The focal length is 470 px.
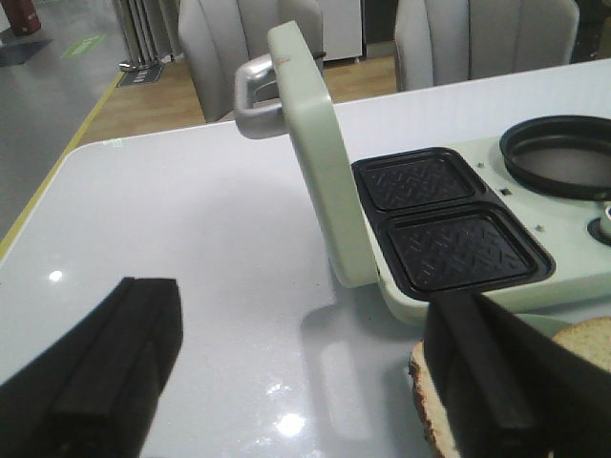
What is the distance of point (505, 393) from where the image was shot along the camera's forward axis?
3.03 inches

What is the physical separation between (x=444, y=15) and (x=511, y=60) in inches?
8.93

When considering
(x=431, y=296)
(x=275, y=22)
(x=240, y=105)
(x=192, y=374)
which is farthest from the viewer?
(x=275, y=22)

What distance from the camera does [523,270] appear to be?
1.316 ft

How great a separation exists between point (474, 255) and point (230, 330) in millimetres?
242

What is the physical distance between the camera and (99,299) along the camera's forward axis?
524 mm

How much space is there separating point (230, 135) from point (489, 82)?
491 millimetres

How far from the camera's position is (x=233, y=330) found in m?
0.461

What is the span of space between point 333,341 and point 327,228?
153 millimetres

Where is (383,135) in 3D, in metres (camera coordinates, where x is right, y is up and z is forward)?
(0.124, 0.118, 0.756)

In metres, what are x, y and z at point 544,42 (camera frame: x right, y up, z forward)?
(0.629, 0.436, 1.246)

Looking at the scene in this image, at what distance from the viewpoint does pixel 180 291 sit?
0.517 m

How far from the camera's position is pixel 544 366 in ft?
0.245

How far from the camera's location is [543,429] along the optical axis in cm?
7.2

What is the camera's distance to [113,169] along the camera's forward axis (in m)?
0.773

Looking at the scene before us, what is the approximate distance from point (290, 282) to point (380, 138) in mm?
335

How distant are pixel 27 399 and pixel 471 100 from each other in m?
0.854

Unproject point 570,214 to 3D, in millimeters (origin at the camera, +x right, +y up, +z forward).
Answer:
(252, -6, 450)

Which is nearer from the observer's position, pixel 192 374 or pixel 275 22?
pixel 192 374

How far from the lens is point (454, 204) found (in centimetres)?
48.1

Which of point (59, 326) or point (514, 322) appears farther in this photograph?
point (59, 326)

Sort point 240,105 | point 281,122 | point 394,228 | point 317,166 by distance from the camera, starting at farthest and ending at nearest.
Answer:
point 394,228 > point 240,105 > point 281,122 > point 317,166
